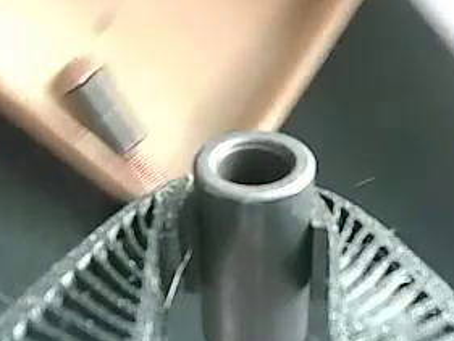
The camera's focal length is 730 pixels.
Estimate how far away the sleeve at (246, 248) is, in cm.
12.4
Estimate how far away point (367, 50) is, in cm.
41.3
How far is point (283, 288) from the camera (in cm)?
12.6
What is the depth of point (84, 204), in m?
0.319
